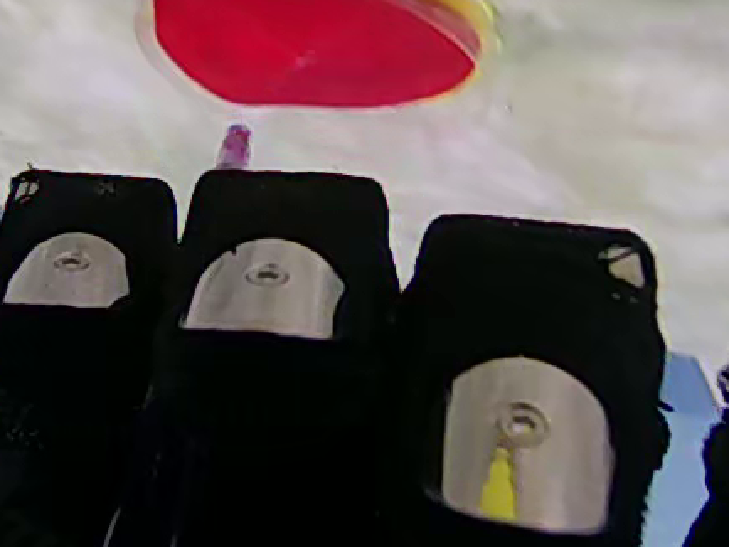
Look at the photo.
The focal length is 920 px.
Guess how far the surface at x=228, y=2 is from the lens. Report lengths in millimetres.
203 millimetres
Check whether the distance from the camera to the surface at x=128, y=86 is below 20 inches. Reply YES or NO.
YES
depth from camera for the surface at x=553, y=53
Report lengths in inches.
8.6 inches
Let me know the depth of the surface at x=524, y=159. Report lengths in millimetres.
276 millimetres
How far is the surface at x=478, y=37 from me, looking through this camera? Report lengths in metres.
0.213 metres
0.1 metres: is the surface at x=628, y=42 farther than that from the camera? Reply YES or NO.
YES
